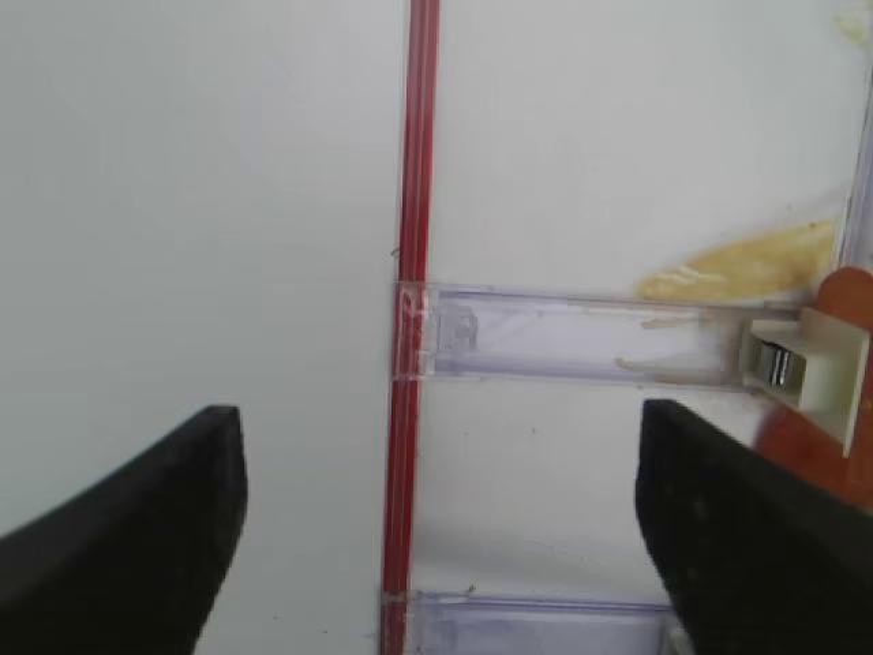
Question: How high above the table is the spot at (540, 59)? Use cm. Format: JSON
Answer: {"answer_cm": 0.0}

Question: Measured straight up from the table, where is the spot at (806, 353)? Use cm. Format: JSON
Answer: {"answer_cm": 3.8}

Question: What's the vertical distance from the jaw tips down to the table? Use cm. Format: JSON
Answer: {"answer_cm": 13.9}

